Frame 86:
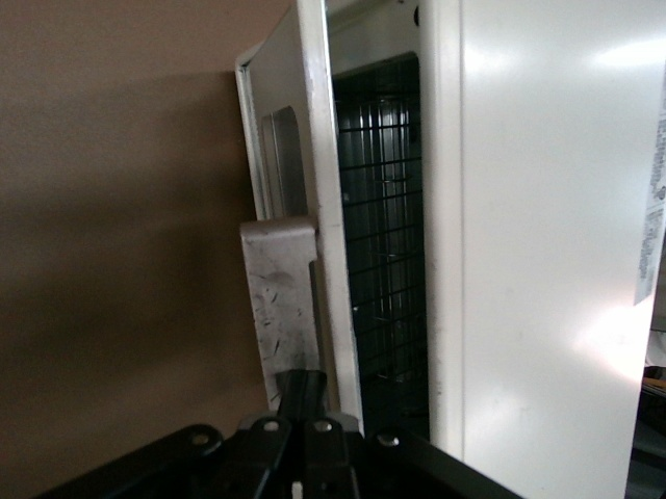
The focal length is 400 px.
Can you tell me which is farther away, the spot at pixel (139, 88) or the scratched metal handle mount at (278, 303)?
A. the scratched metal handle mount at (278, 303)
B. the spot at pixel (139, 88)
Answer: B. the spot at pixel (139, 88)
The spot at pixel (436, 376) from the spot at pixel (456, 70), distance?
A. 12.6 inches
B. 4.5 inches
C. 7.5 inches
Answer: B. 4.5 inches
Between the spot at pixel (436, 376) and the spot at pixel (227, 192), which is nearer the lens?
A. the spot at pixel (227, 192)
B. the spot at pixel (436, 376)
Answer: B. the spot at pixel (436, 376)
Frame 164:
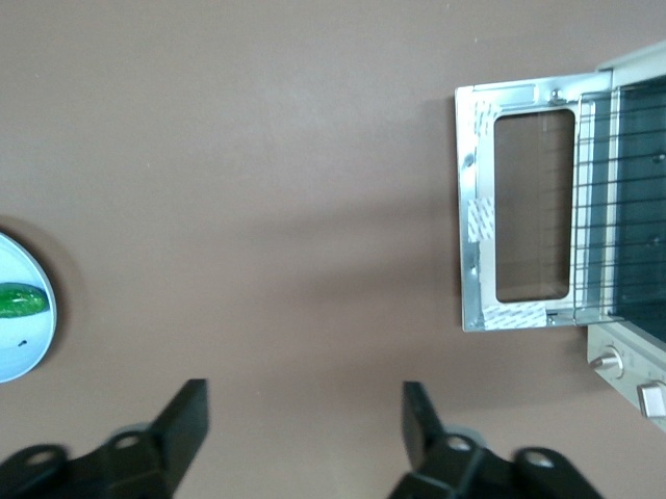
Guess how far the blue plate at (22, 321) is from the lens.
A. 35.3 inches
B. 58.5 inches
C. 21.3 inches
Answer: C. 21.3 inches
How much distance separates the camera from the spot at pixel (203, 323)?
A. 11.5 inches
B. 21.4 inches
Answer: B. 21.4 inches
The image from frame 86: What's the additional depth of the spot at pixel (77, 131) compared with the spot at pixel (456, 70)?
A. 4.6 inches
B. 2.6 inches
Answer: A. 4.6 inches
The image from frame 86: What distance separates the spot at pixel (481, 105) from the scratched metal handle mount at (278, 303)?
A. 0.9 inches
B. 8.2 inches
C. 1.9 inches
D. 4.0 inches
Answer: D. 4.0 inches
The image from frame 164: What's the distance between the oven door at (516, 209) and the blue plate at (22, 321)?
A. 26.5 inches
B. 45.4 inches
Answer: A. 26.5 inches
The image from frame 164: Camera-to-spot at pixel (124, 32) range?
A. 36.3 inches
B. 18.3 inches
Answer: B. 18.3 inches
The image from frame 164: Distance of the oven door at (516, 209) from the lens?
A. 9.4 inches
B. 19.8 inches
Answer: B. 19.8 inches
